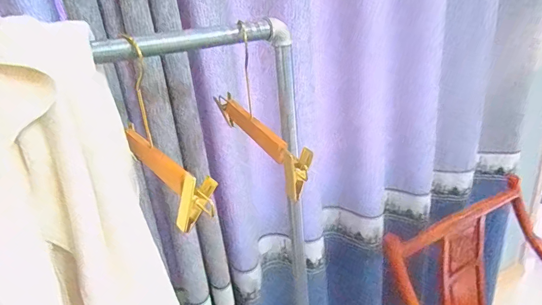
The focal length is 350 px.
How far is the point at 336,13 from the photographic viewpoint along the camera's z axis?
832 mm

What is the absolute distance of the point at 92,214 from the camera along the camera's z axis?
1.209 feet

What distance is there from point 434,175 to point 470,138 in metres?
0.17

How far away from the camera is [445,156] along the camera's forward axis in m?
1.17

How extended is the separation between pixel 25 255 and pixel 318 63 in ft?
2.33

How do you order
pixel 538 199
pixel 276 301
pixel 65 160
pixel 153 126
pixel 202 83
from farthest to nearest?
pixel 538 199 → pixel 276 301 → pixel 202 83 → pixel 153 126 → pixel 65 160

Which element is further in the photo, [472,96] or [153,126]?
[472,96]

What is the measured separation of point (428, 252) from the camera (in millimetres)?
1035

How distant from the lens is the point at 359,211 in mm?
982

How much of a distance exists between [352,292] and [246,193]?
56.2cm

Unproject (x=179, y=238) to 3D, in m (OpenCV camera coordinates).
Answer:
(-0.183, 0.171, 0.709)

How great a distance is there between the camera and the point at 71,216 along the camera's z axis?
1.185ft

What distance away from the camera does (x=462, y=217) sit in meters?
0.99

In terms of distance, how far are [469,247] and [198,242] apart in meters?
0.80

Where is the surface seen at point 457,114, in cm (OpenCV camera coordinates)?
(60.2, -12.3, 114.1)

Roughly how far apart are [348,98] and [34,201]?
28.44 inches

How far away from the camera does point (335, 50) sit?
0.85m

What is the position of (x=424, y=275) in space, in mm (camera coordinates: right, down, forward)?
(454, 364, 1046)

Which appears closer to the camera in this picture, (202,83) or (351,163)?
(202,83)

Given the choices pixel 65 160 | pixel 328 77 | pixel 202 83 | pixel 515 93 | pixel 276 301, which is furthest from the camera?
pixel 515 93

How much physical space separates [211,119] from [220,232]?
235 mm

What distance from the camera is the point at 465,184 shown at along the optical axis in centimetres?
119.5

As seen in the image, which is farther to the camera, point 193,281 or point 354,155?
point 354,155
